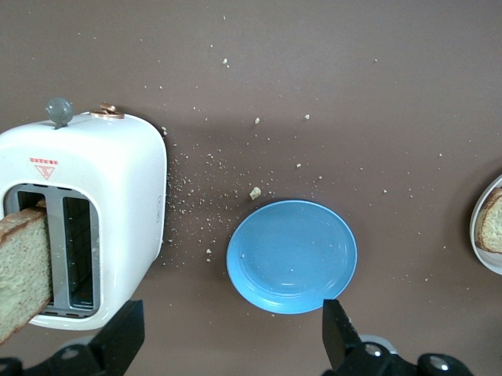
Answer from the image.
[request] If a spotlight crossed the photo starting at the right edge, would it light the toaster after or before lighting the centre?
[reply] After
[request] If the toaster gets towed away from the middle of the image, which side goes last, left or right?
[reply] Right
